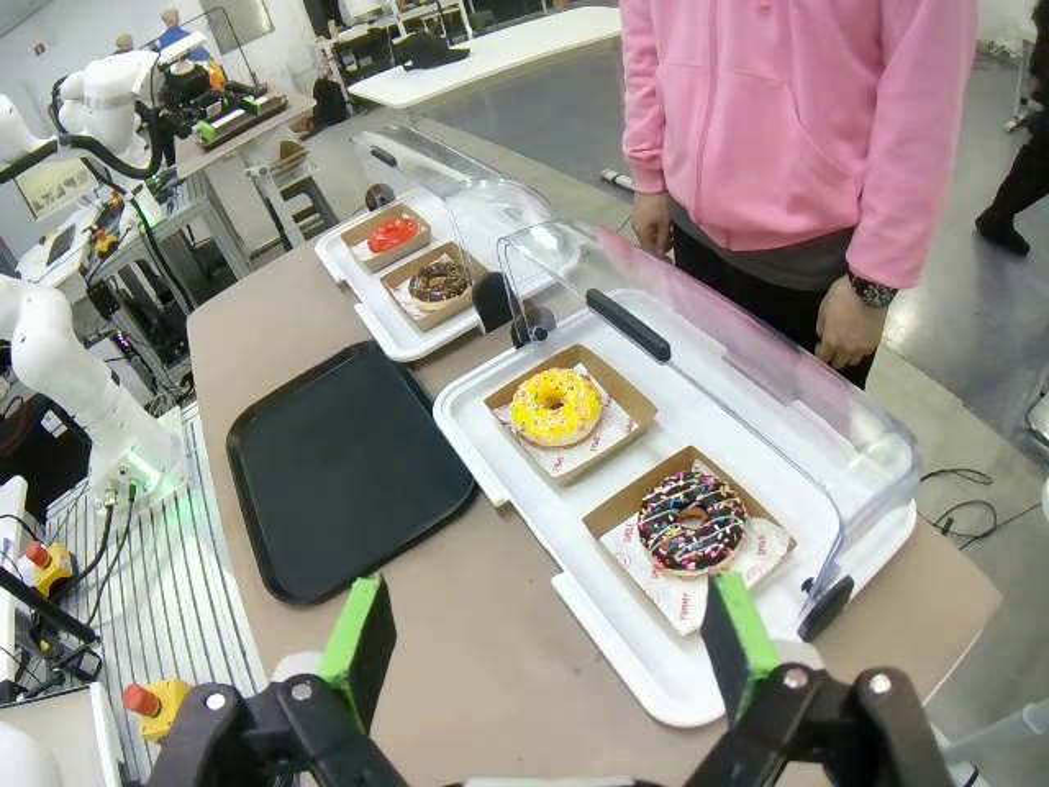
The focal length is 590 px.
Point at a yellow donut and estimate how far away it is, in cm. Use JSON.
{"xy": [554, 410], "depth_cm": 61.5}
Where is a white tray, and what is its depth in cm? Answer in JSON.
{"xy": [664, 668], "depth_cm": 43.1}
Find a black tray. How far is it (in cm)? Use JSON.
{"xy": [348, 471], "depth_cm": 66.2}
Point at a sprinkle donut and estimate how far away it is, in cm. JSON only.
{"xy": [690, 517], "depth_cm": 47.8}
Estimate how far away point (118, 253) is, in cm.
160.4
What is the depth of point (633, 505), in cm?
52.8
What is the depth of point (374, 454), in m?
0.67
